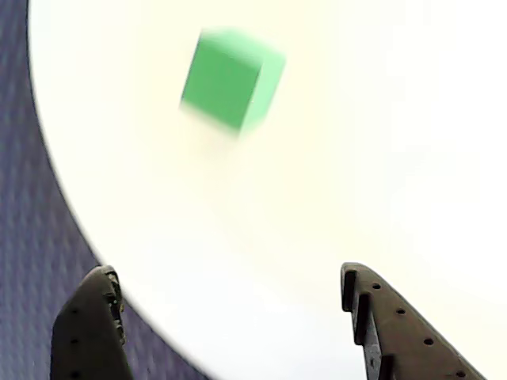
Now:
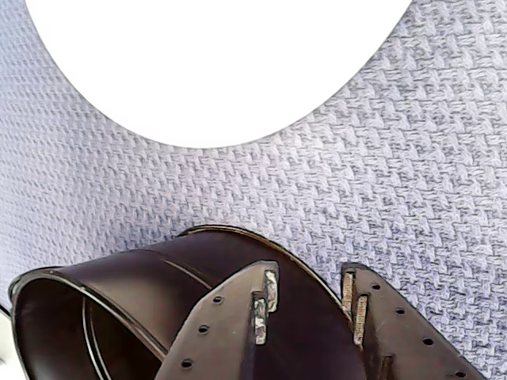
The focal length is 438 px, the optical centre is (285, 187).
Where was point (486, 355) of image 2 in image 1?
out of view
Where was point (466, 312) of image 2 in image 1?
out of view
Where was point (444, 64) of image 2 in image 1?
out of view
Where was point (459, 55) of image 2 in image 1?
out of view
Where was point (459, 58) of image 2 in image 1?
out of view
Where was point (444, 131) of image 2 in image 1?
out of view
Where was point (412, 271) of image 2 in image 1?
out of view
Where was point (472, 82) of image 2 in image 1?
out of view
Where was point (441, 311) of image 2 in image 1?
out of view
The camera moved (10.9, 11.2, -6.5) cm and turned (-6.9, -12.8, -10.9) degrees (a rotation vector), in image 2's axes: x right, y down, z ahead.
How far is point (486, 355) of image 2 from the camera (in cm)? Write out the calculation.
In image 1: out of view, so can't triangulate
Depth by eye ≈ 16.2 cm
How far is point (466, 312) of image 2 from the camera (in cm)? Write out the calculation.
In image 1: out of view, so can't triangulate
Depth by eye ≈ 16.4 cm
